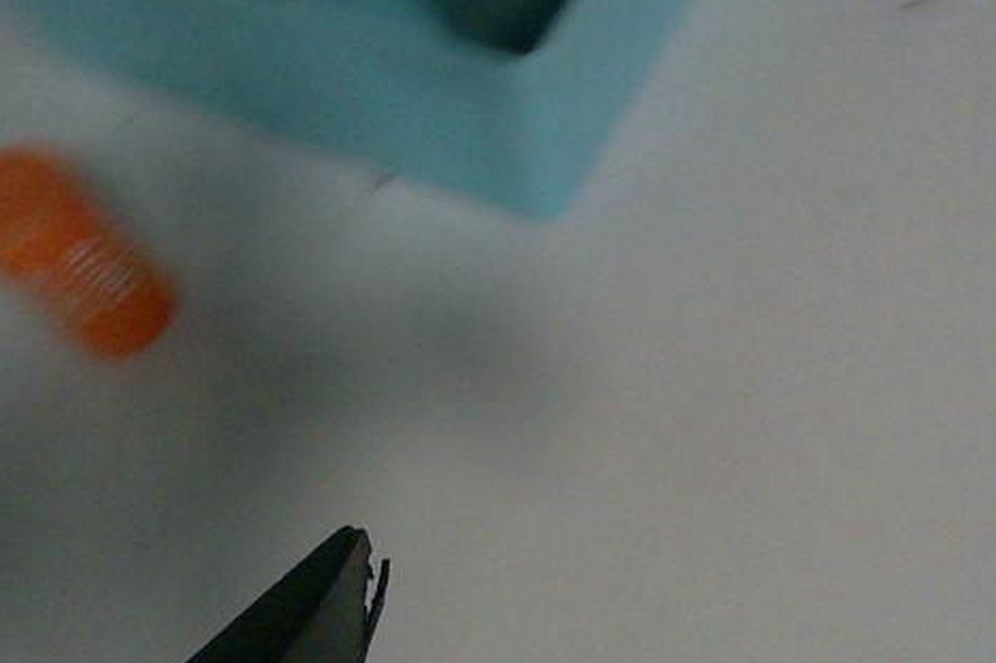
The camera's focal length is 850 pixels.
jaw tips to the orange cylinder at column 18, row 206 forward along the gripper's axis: 21 cm
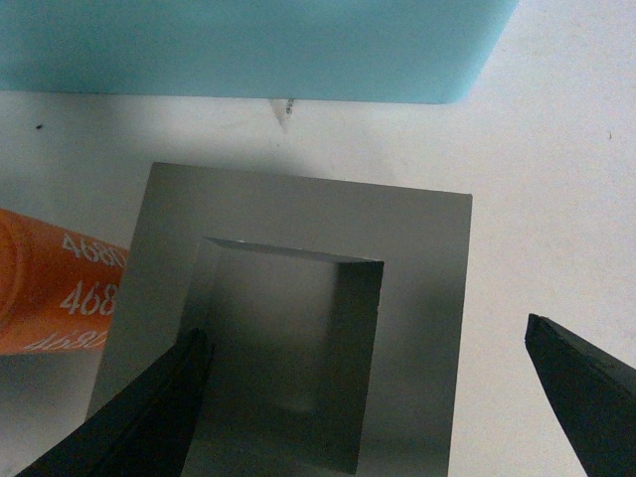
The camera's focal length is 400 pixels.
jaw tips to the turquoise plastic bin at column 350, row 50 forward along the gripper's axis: 9 cm
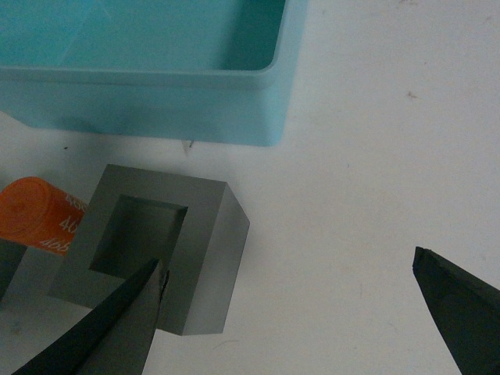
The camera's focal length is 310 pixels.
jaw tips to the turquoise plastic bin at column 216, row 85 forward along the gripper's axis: 14 cm
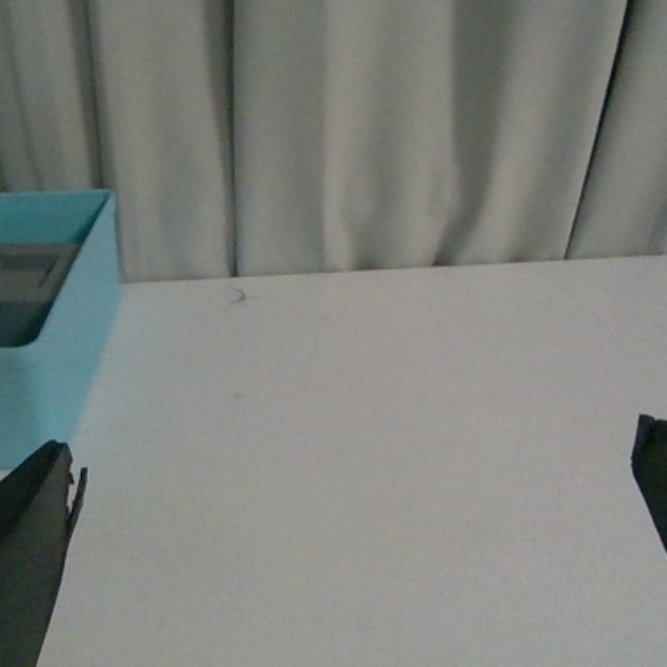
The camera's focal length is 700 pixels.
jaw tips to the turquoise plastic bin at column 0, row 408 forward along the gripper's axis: 25 cm
